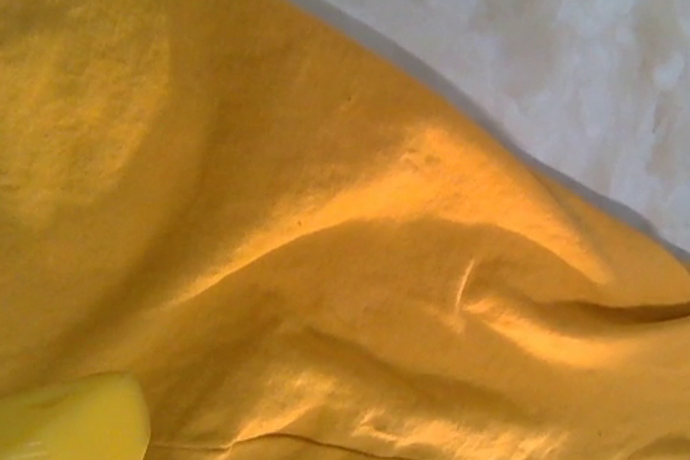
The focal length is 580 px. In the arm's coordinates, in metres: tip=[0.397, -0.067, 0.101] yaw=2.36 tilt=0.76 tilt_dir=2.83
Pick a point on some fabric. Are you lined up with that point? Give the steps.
Fabric: at (388, 338)
Going straight down, the gripper lands at: (243, 291)
Gap right in the image ~ 0.047 m
Gap up in the image ~ -0.025 m
Image right, in the arm's axes = (cos(yaw), sin(yaw)) = (cos(2.36), sin(2.36)) = (-0.710, 0.704)
Image up, in the arm's axes = (-sin(yaw), cos(yaw)) = (-0.704, -0.710)
Move = gap right * image right + gap up * image up = 0.047 * (-0.710, 0.704) + (-0.025) * (-0.704, -0.710) = (-0.016, 0.051) m
New position = tip + move = (0.397, -0.067) + (-0.016, 0.051) = (0.381, -0.016) m
Distance to move = sqrt((-0.016)**2 + 0.051**2) = 0.053 m
Lined up (within 0.02 m)? 0.053 >= 0.02, so no
